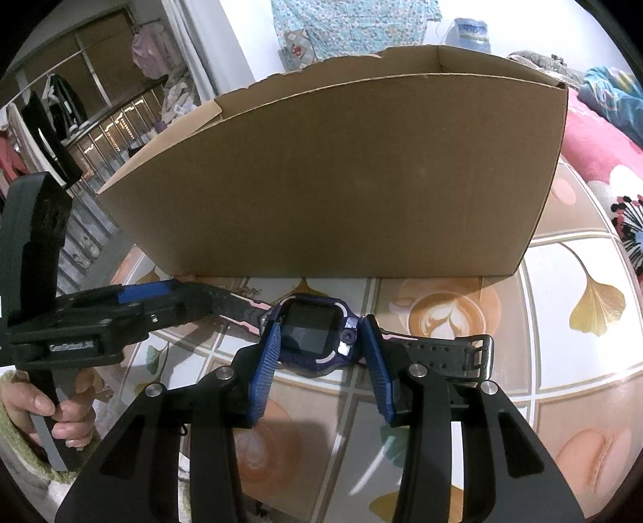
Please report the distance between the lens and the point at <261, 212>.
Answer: Depth: 11.9 cm.
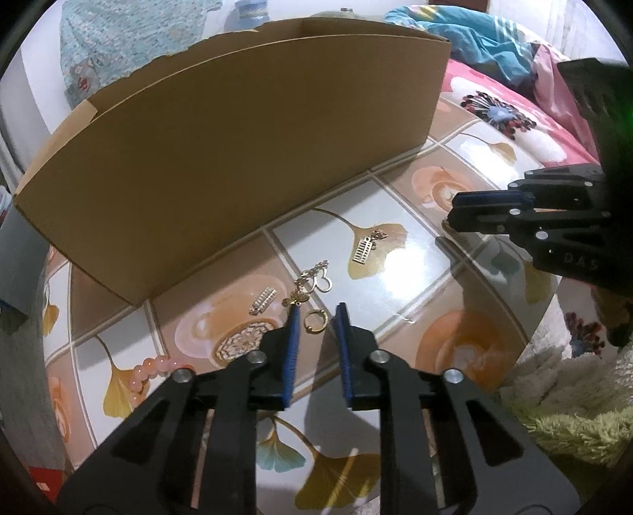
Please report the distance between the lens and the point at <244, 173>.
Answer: Depth: 11.9 cm.
